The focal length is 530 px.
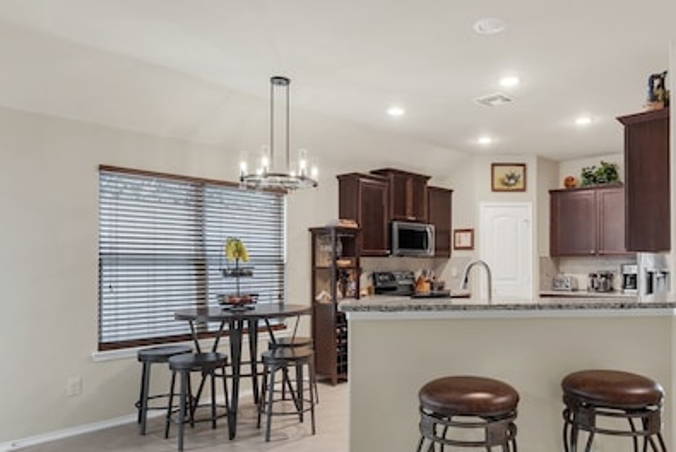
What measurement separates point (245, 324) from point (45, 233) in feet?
5.86

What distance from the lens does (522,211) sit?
673cm

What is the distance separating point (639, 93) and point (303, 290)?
3706mm

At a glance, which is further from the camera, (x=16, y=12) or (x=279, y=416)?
(x=279, y=416)

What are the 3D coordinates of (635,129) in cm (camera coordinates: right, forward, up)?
(210, 356, 68)

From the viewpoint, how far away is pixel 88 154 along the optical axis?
14.7 ft

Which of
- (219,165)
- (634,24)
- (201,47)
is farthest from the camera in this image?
(219,165)

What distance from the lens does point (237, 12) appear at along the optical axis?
3.17m

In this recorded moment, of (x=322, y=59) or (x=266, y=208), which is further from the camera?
(x=266, y=208)

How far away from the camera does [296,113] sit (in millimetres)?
5081

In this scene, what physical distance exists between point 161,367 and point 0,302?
49.9 inches

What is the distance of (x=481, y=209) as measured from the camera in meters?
6.80

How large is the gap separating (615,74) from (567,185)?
10.2 ft

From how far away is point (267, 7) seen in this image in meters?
3.09

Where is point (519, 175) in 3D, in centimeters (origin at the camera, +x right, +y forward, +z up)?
(238, 675, 65)

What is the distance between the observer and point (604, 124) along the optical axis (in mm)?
5230

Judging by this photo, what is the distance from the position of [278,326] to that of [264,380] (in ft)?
3.42

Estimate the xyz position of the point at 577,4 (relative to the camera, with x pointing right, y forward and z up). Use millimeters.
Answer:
(1321, 2848, 1214)

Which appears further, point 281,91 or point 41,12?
point 281,91

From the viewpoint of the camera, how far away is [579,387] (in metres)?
2.16

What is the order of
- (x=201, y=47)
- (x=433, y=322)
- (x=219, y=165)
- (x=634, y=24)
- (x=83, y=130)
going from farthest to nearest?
1. (x=219, y=165)
2. (x=83, y=130)
3. (x=201, y=47)
4. (x=634, y=24)
5. (x=433, y=322)

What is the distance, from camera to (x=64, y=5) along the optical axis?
321cm

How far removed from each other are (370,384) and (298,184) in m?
1.95
